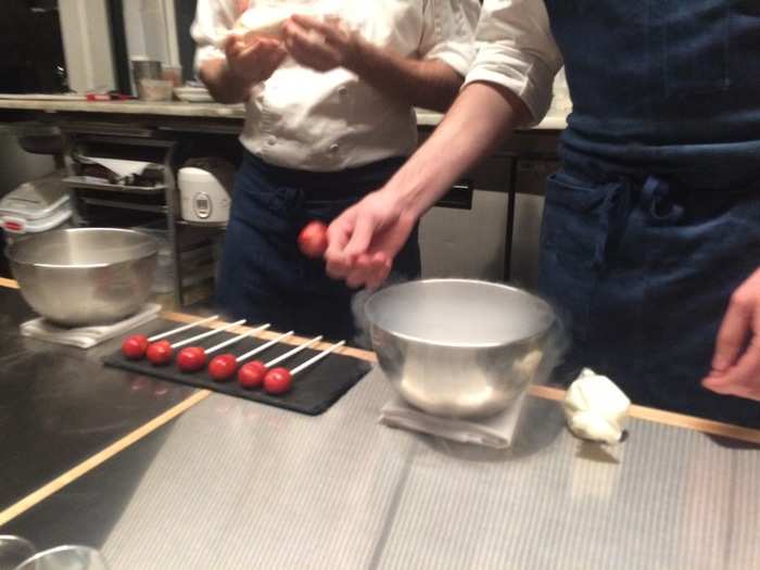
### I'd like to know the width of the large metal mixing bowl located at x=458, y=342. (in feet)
0.7 ft

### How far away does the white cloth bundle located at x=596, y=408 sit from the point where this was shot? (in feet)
4.3 ft

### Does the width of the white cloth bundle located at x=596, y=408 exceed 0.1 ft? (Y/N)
Y

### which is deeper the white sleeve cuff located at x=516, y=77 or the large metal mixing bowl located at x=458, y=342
the white sleeve cuff

